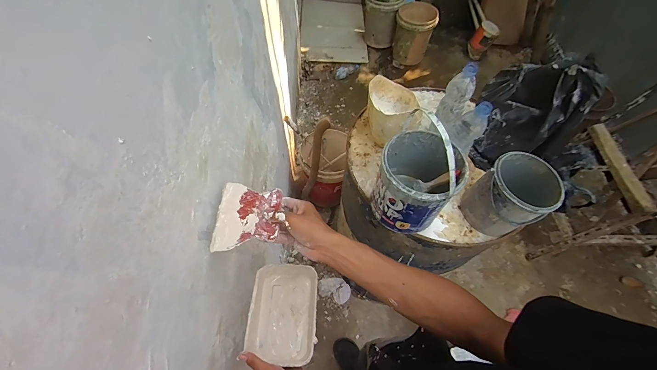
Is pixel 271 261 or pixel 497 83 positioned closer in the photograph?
pixel 497 83

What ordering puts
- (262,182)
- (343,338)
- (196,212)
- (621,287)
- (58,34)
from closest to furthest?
(58,34)
(196,212)
(262,182)
(343,338)
(621,287)

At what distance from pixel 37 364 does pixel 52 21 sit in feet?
0.79

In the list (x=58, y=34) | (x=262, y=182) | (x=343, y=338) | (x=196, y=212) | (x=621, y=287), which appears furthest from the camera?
(x=621, y=287)

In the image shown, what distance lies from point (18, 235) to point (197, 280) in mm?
299

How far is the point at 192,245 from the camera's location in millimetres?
444

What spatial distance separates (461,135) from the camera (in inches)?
28.71

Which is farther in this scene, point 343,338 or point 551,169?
point 343,338

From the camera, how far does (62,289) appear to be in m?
0.22

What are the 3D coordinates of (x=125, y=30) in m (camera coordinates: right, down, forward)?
(-0.201, -0.153, 0.287)

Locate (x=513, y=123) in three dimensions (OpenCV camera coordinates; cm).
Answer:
(52.3, -17.5, 81.9)

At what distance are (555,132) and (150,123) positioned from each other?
3.088 feet

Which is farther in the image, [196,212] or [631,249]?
[631,249]

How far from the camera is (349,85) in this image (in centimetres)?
254.4

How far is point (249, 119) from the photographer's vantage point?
79.7 centimetres

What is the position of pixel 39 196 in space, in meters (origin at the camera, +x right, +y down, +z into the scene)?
(-0.198, 0.008, 0.199)

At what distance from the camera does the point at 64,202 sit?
21.7 centimetres

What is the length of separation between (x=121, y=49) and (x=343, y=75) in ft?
8.11

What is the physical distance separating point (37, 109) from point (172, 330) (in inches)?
12.19

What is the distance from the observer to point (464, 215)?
0.79 meters

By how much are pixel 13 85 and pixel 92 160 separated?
0.08 metres

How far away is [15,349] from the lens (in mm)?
184

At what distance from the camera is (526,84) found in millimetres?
788
